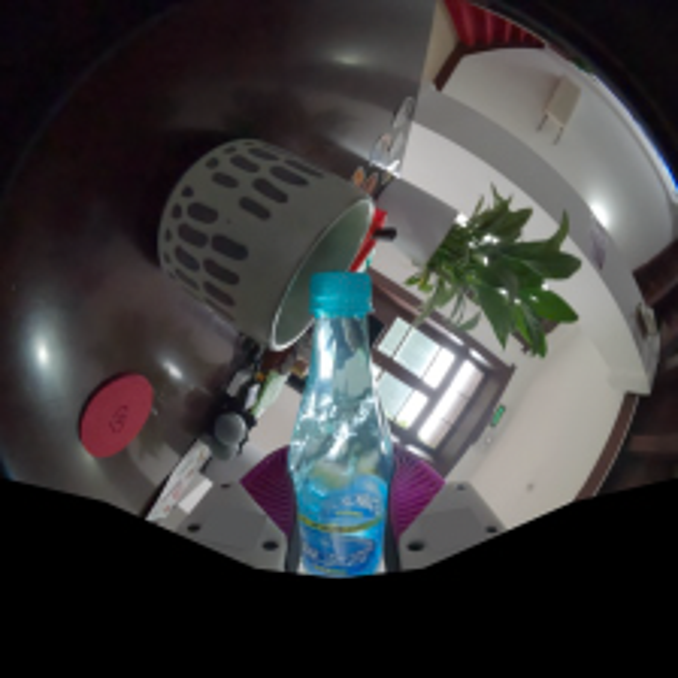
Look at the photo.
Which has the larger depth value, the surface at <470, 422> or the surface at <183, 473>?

the surface at <470, 422>

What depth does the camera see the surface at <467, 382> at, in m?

approximately 3.49m

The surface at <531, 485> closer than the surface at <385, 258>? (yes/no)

yes

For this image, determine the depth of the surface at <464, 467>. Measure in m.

approximately 3.16m

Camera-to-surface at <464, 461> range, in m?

approximately 3.17m

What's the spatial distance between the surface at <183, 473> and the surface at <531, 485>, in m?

approximately 3.17m

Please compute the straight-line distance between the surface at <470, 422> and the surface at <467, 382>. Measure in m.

approximately 0.58m

